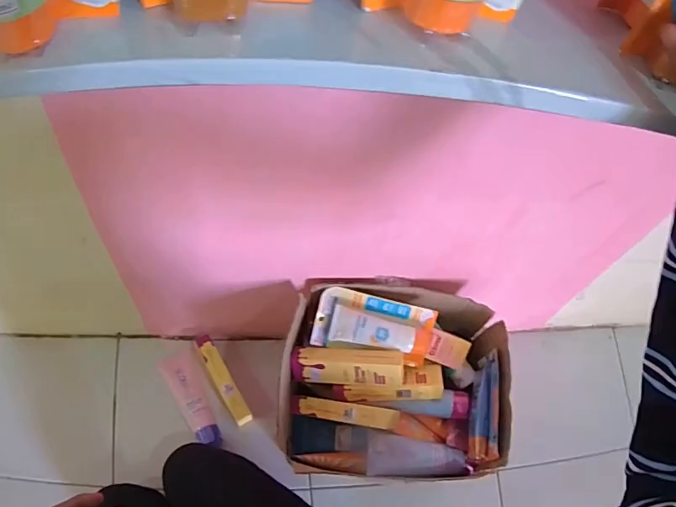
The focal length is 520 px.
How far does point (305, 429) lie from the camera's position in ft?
2.317

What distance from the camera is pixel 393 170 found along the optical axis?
1.515ft

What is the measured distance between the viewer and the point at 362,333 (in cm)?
64.4

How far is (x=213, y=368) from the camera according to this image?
744 mm

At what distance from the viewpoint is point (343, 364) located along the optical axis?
645 millimetres

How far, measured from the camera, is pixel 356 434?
0.674 m

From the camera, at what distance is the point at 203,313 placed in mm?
741

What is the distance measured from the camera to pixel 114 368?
76.1cm

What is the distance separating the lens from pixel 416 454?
2.040 ft
